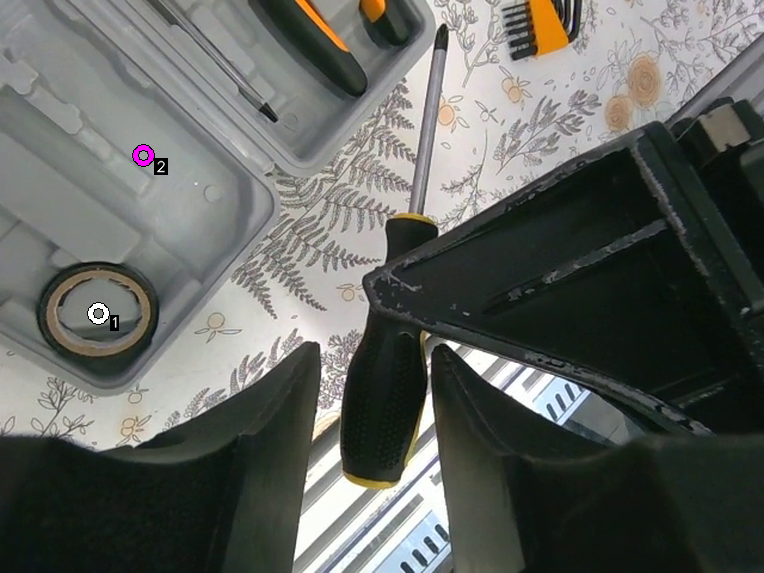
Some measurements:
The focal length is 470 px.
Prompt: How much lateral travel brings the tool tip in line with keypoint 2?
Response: 103 millimetres left, roughly.

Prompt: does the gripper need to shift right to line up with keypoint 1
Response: No

